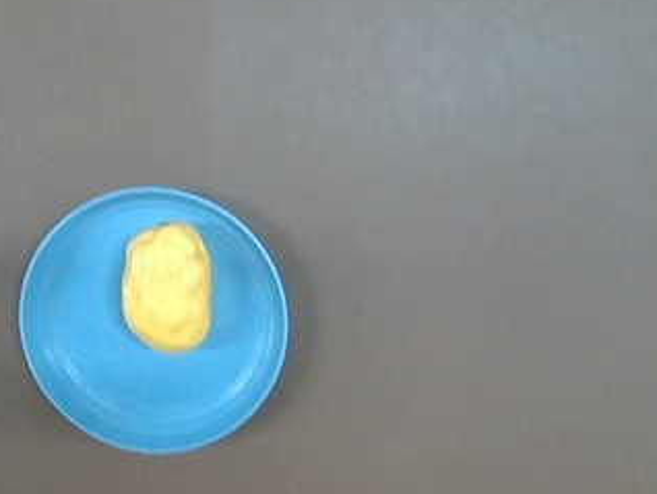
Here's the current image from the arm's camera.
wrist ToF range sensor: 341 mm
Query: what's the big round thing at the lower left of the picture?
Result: It's a blue plate.
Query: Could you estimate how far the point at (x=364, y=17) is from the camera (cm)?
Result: 57.2 centimetres
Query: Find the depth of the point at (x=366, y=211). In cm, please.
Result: 58.8 centimetres
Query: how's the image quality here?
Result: Slightly soft and low-res, but usable
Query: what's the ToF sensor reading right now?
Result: The wrist ToF range sensor reads 341 mm.
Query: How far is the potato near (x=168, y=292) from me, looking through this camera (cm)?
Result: 53.4 centimetres
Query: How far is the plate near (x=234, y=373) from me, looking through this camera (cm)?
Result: 58.9 centimetres
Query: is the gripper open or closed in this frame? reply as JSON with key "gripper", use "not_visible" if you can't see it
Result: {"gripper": "not_visible"}
